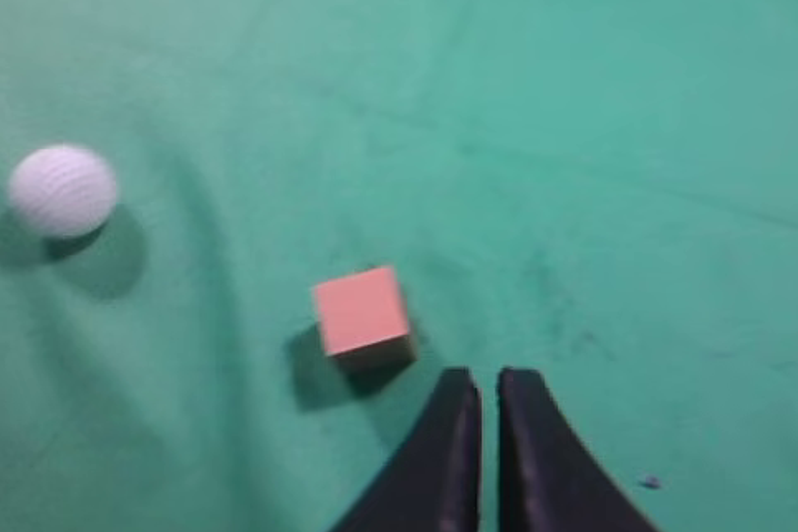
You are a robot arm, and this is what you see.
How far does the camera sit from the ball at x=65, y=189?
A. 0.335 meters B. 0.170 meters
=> A
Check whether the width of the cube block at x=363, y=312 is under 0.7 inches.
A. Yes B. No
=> B
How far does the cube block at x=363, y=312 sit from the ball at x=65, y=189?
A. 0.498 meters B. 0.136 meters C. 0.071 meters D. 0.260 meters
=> B
